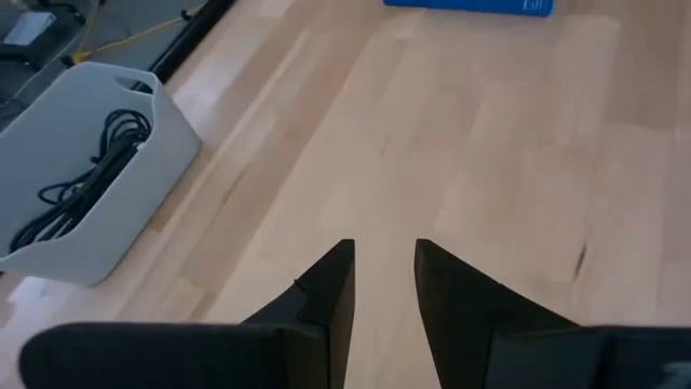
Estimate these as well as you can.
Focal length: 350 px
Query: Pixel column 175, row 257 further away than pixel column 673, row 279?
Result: Yes.
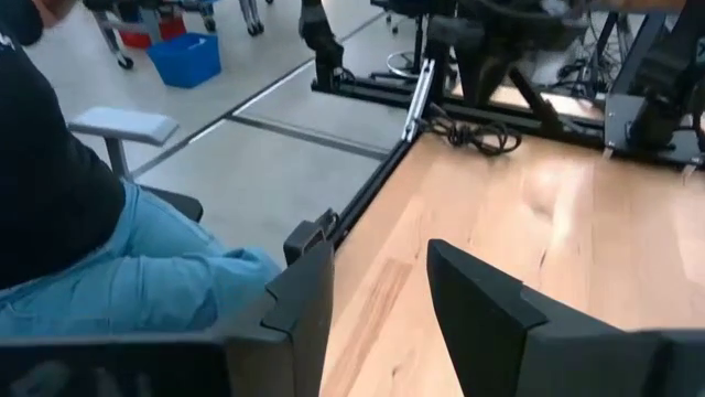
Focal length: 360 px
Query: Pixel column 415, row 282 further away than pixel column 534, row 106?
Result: No.
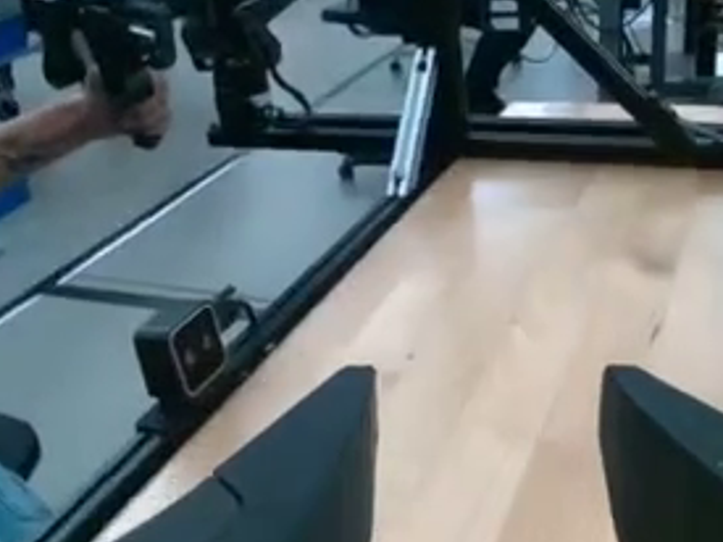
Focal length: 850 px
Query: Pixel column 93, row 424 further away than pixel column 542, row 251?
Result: Yes.
